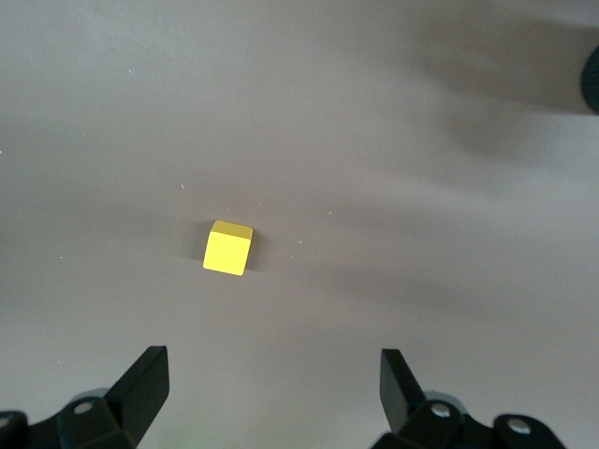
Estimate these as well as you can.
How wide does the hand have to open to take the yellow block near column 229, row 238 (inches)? 1.9
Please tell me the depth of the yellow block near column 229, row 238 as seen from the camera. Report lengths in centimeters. 43.3
